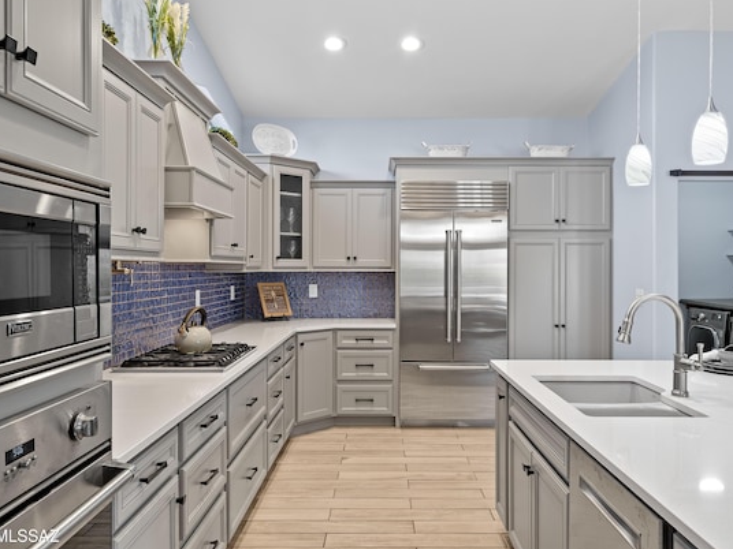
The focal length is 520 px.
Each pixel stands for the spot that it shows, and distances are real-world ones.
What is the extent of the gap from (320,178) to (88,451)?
4.27 m

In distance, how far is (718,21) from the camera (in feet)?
11.8

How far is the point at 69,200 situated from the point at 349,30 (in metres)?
3.29

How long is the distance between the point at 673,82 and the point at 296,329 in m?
3.37

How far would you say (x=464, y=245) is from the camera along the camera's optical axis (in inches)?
173

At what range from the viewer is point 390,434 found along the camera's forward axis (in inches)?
170

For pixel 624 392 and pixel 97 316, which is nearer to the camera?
pixel 97 316

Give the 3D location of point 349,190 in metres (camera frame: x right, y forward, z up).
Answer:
(-0.15, 4.79, 0.78)

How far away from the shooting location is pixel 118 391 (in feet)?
6.78

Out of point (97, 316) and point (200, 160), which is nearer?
point (97, 316)

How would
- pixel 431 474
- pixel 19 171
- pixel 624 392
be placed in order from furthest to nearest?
pixel 431 474 > pixel 624 392 > pixel 19 171

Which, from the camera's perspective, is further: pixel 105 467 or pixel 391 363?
pixel 391 363

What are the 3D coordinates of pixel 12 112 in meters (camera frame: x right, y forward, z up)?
(-0.58, 0.87, 0.27)

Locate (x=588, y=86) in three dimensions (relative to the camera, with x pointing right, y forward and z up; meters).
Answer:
(1.93, 4.45, 1.63)

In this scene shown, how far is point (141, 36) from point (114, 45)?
3.02 feet

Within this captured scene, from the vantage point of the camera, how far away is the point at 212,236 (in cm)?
306

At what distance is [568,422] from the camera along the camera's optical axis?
1585 mm

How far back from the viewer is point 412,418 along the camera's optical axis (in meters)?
4.49

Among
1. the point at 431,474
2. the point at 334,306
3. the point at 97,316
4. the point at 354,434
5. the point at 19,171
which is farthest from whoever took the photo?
the point at 334,306

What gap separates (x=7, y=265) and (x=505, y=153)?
4805mm

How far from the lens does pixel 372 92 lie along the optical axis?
182 inches

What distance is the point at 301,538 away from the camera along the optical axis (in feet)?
8.65

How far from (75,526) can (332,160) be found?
443cm
